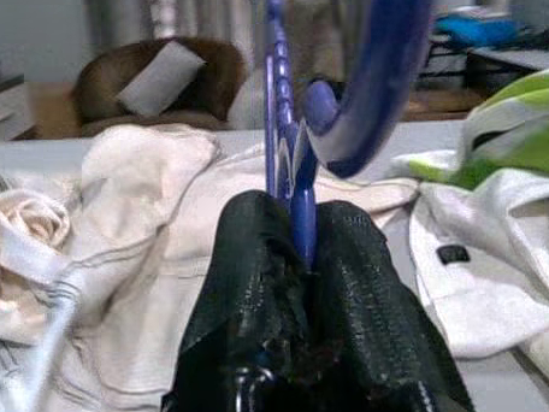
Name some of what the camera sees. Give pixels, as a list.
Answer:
- blue wire (281, 105)

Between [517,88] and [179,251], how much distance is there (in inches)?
12.06

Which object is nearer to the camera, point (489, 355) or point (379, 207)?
point (489, 355)

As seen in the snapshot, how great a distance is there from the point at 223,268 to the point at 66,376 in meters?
0.220

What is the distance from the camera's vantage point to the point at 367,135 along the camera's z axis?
0.206 ft

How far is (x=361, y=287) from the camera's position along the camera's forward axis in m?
0.070

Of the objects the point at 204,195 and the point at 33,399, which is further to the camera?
the point at 204,195

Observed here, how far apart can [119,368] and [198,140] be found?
0.387m

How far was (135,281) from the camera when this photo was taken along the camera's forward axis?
0.360 metres

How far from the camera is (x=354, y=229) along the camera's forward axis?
0.083 metres

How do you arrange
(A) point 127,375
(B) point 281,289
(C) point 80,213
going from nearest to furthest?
1. (B) point 281,289
2. (A) point 127,375
3. (C) point 80,213

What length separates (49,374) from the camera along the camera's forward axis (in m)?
0.234

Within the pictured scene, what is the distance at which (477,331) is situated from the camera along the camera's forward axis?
30.6 cm

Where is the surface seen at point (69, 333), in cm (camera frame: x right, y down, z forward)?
(-11.6, 7.2, 27.5)

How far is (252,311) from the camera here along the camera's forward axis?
0.063 meters

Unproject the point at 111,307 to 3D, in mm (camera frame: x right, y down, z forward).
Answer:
(-114, 71, 340)

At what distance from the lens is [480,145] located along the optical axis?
44.2 cm

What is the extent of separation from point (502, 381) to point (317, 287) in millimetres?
262
